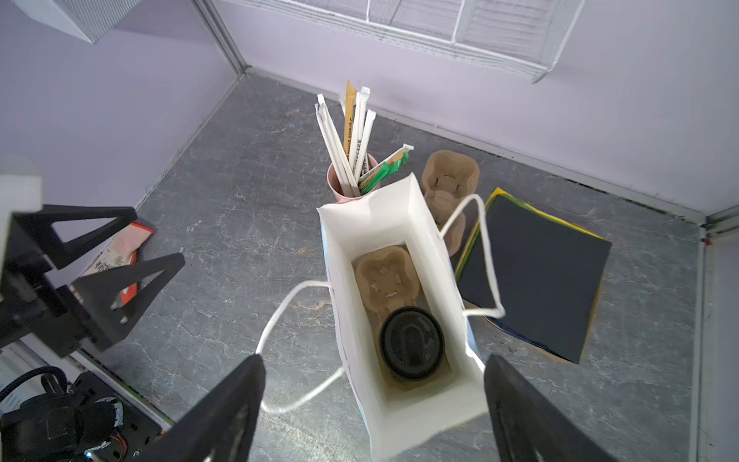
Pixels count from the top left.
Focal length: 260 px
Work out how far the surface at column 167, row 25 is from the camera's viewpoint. 599 mm
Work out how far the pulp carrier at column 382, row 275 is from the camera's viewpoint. 476 mm
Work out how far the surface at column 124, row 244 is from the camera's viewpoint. 564 mm
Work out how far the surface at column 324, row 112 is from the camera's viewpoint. 427 mm
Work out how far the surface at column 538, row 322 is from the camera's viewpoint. 415 mm
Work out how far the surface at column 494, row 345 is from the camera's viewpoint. 451 mm
